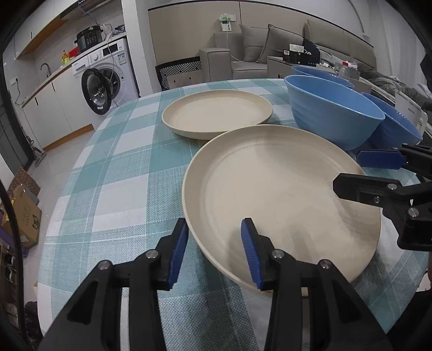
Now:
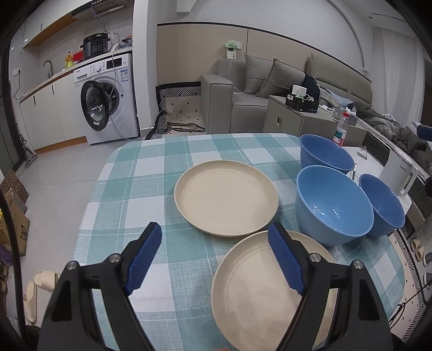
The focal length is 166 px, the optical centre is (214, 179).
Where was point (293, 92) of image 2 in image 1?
[290, 50]
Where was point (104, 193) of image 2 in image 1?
[100, 137]
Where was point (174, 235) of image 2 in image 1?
[160, 149]
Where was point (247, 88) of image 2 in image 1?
[247, 57]
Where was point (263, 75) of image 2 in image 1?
[261, 42]
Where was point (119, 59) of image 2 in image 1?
[115, 45]
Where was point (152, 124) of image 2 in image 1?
hidden
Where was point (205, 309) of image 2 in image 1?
hidden
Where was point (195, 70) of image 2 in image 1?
[192, 46]
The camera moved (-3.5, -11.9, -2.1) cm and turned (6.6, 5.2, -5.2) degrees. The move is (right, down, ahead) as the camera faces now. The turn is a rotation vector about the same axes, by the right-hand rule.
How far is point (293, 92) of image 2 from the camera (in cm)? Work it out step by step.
Same point in image 1: (290, 50)
Lens distortion: too large to triangulate
Estimated depth ~ 93.8 cm
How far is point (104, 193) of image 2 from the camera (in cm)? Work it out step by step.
Same point in image 1: (100, 137)
Lens distortion: too large to triangulate
Estimated depth ~ 31.6 cm
